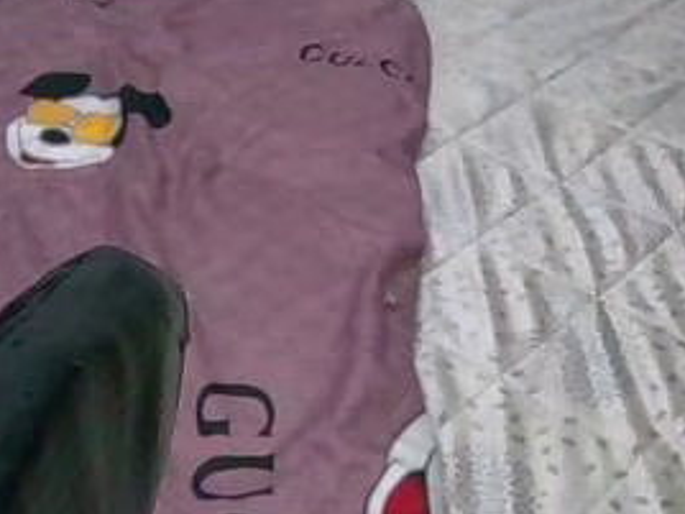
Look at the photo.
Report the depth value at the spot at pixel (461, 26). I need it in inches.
38.3 in
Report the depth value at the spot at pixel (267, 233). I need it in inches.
27.3 in
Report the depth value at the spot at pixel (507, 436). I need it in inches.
23.1 in
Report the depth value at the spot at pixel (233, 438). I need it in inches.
21.9 in
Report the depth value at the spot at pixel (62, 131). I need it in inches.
32.4 in
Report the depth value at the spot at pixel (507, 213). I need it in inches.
29.3 in
